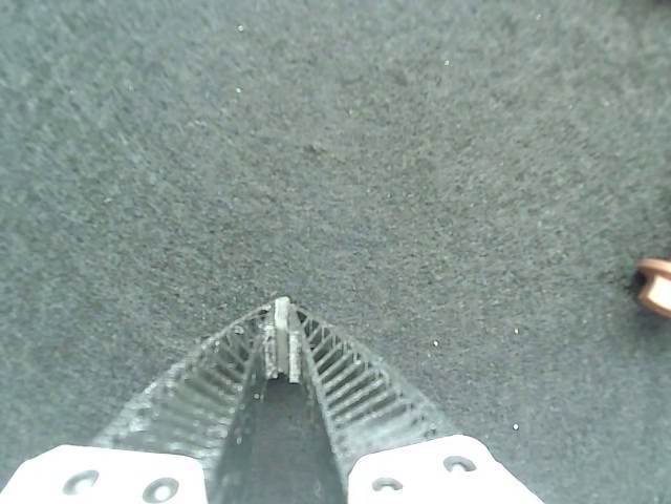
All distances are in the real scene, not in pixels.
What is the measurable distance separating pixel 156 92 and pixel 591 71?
123mm

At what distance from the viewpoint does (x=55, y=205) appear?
0.458ft

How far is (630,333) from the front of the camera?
14.1 cm

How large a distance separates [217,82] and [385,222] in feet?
0.20

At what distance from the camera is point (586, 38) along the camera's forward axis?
134mm

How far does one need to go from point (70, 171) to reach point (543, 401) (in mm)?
155

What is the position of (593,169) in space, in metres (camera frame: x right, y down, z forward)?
(0.077, -0.020, 0.137)

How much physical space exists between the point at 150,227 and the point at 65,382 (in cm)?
5.4

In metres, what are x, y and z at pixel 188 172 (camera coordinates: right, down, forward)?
(-0.040, -0.020, 0.138)

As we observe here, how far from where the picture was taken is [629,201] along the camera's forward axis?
138 mm

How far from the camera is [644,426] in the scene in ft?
0.47

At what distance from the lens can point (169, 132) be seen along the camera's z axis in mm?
137

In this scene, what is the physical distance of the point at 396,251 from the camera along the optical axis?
139mm

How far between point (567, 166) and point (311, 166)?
7.3 centimetres

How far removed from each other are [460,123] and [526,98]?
0.02 m

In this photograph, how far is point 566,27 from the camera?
0.439ft

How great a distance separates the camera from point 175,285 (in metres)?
0.14

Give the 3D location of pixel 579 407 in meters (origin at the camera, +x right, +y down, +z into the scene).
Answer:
(0.076, 0.050, 0.143)
